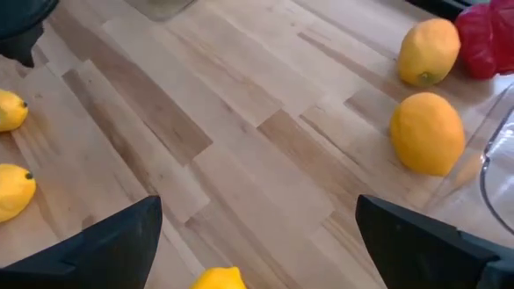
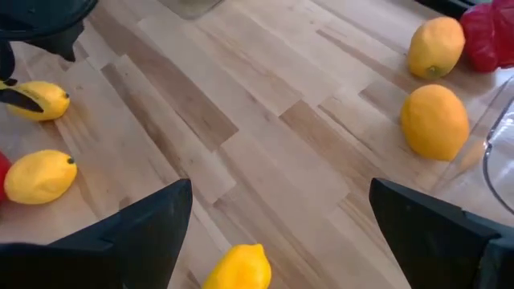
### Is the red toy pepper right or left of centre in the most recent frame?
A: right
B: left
A

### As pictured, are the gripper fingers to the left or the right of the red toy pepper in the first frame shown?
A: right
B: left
B

